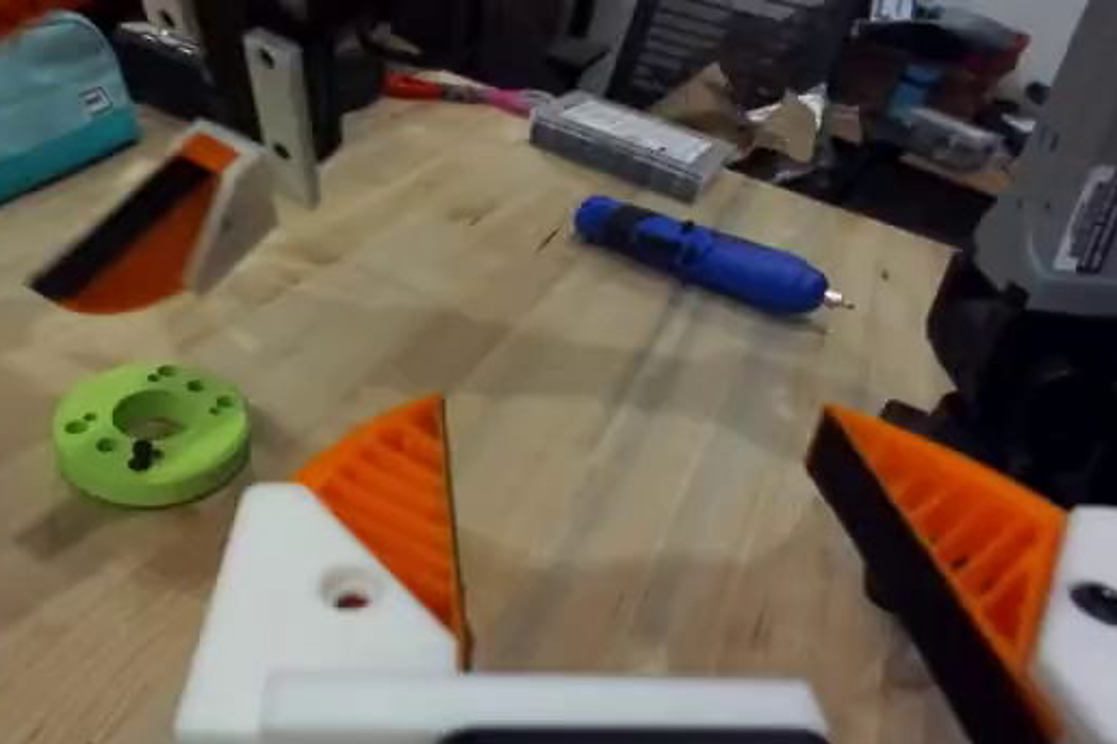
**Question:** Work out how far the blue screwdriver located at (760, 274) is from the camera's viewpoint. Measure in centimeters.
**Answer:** Approximately 60.5cm.

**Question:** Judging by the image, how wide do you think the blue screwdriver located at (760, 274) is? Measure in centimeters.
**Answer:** Approximately 4.2cm.

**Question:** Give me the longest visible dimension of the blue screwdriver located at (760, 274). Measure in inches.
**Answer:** Approximately 9.4in.

